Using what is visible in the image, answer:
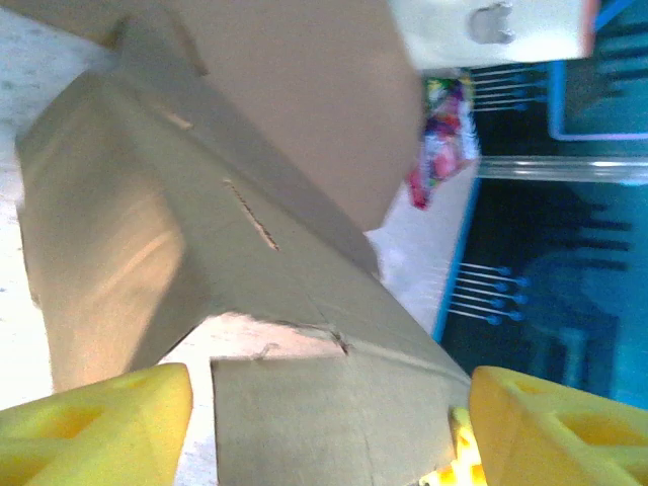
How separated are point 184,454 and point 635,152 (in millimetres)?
924

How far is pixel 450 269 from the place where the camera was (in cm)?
79.4

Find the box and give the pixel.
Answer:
(152, 233)

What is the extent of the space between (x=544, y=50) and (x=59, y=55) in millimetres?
411

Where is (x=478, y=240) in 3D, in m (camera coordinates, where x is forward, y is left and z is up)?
(0.882, -0.346, 0.005)

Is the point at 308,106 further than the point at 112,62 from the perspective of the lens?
Yes

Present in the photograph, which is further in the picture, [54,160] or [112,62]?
[112,62]

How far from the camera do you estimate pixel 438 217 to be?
2.290ft

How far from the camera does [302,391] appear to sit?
0.115 meters

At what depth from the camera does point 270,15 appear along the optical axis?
0.299 metres

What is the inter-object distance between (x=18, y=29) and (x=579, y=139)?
900 mm

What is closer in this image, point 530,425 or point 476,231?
point 530,425

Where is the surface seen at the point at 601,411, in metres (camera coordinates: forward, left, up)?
(0.069, -0.049, -0.030)

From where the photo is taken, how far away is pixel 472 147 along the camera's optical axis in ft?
1.948

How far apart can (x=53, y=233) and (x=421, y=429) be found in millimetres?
173

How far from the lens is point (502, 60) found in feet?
1.365

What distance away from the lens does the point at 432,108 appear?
1.815ft

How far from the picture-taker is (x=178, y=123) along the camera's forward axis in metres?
0.245
